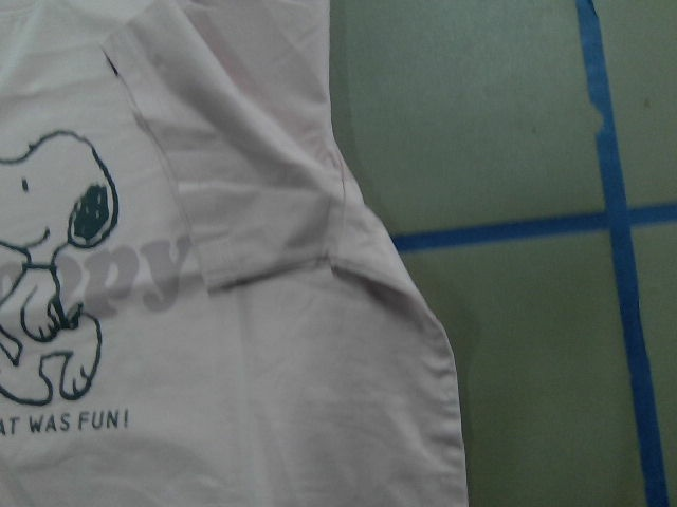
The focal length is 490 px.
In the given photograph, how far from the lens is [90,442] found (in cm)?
28.6

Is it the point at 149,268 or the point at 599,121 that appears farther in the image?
the point at 149,268

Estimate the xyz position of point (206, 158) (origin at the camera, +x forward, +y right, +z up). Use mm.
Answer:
(284, -77, 54)

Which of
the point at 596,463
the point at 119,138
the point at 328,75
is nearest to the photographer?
the point at 596,463

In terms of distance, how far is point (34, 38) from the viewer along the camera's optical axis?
315mm

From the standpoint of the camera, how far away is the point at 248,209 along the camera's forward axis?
27.6 centimetres

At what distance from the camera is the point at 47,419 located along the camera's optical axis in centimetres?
29.4

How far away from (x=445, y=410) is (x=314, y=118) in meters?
0.17

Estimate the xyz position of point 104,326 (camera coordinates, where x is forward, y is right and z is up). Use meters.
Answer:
(0.291, -0.140, -0.045)

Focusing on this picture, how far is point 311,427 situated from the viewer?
0.27 m

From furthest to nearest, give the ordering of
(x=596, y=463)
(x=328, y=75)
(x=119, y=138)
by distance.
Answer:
(x=119, y=138), (x=328, y=75), (x=596, y=463)

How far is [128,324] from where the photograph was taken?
28.8 centimetres

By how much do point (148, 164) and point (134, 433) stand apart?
15.8 cm

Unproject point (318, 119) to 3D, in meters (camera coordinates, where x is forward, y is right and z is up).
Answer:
(0.273, -0.012, 0.074)

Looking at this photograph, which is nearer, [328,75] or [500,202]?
[500,202]

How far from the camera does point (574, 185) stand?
249 millimetres

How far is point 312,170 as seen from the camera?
0.26 metres

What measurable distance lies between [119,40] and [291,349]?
8.58 inches

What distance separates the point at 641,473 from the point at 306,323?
18.1 cm

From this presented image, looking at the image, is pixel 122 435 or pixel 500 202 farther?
pixel 122 435

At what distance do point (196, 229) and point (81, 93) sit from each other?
0.12 m

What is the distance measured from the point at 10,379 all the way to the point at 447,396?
26.4 cm

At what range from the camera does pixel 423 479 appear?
9.95 inches
